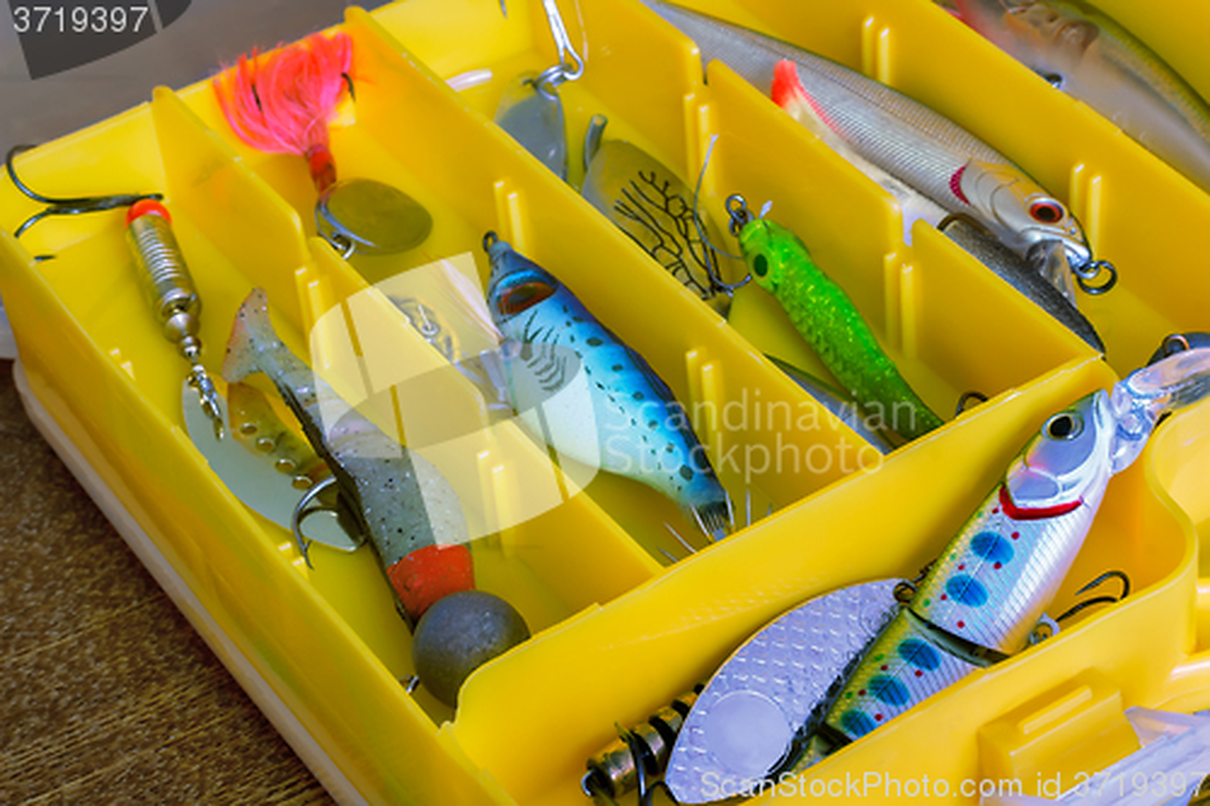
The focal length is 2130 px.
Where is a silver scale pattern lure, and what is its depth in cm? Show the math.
Location: (613, 390)
Opposite edges: (485, 238), (724, 533)
Apparent span = √((724 − 485)² + (533 − 238)²) = 380 px
Actual span ≈ 7.0 cm
Depth = focal length × actual span ÷ apparent span = 2130 × 7.0 ÷ 380 = 39.2 cm
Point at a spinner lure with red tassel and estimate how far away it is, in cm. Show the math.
Location: (303, 131)
Opposite edges: (255, 54), (395, 252)
Apparent span = √((395 − 255)² + (252 − 54)²) = 242 px
Actual span ≈ 5.2 cm
Depth = focal length × actual span ÷ apparent span = 2130 × 5.2 ÷ 242 = 45.8 cm
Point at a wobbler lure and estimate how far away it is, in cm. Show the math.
Location: (828, 323)
Opposite edges: (729, 199), (923, 434)
Apparent span = √((923 − 729)² + (434 − 199)²) = 305 px
Actual span ≈ 5.8 cm
Depth = focal length × actual span ÷ apparent span = 2130 × 5.8 ÷ 305 = 40.5 cm
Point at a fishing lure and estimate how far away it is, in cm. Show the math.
Location: (388, 511)
Opposite edges: (248, 298), (490, 657)
Apparent span = √((490 − 248)² + (657 − 298)²) = 433 px
Actual span ≈ 7.9 cm
Depth = focal length × actual span ÷ apparent span = 2130 × 7.9 ÷ 433 = 38.9 cm
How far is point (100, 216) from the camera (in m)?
0.46
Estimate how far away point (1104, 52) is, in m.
0.44
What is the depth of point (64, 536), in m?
0.43
